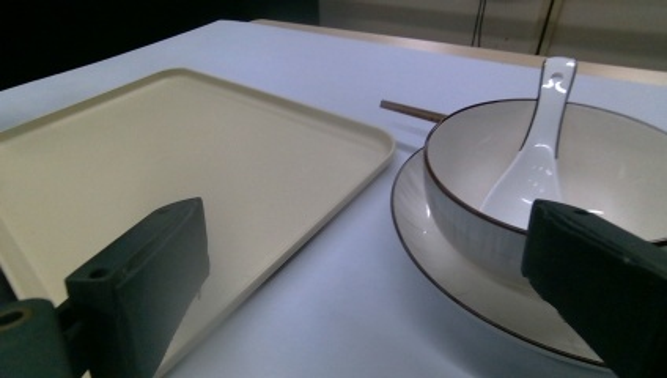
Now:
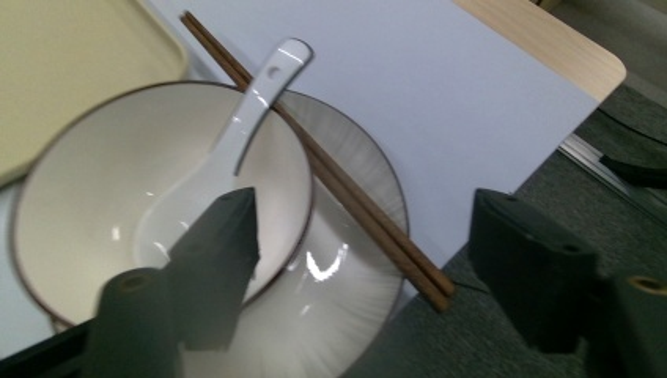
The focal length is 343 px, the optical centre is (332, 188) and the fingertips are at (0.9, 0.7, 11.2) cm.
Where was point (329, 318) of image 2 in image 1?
out of view
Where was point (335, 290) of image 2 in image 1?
out of view
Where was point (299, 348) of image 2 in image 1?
out of view
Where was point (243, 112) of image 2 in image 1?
[544, 106]
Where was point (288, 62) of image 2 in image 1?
[564, 68]
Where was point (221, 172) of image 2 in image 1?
[541, 159]
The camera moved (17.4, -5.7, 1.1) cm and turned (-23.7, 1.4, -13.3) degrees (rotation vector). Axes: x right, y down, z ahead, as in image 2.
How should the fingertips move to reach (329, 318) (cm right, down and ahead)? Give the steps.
Match in image 1: out of view, so can't triangulate
Depth: about 17.6 cm
Right of the camera = (x - centre x) * depth / focal length = (329 - 332) * 17.6 / 343 = -0.2 cm
Down from the camera = (y - centre y) * depth / focal length = (318 - 188) * 17.6 / 343 = 6.7 cm
Offset = (right, down, depth) - fingertips = (-0.2, 6.7, 17.6) - (0.9, 0.7, 11.2) = (-1.1, 6.0, 6.4) cm
Between the fingers? no
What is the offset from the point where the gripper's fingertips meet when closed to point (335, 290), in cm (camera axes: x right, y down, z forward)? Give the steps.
Match in image 1: out of view, so can't triangulate
Depth: about 18.3 cm
Right of the camera = (x - centre x) * depth / focal length = (335 - 332) * 18.3 / 343 = 0.2 cm
Down from the camera = (y - centre y) * depth / focal length = (290 - 188) * 18.3 / 343 = 5.4 cm
Offset = (right, down, depth) - fingertips = (0.2, 5.4, 18.3) - (0.9, 0.7, 11.2) = (-0.7, 4.7, 7.1) cm
Between the fingers? no
